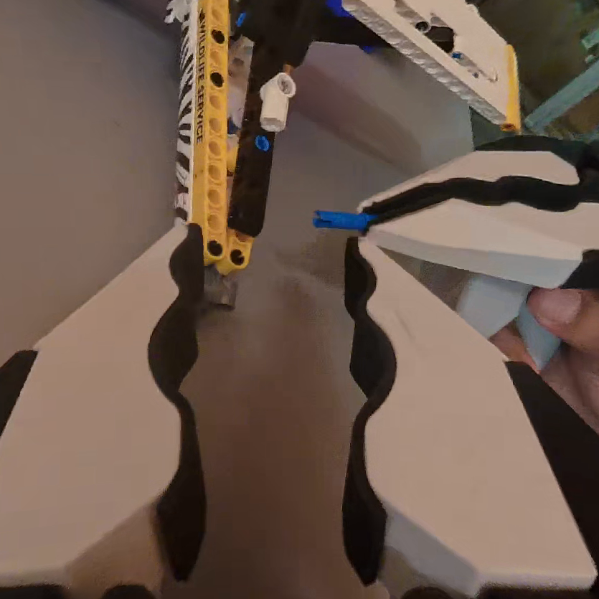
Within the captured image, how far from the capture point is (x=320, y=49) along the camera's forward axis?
39.3 cm

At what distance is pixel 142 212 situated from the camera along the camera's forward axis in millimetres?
207

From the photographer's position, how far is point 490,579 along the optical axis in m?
0.064

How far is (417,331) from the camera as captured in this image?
101 mm

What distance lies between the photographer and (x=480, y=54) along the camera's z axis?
0.862 feet

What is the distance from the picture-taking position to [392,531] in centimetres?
7.1

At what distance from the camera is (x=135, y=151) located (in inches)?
8.67

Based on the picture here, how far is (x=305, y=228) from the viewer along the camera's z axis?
27.2 cm
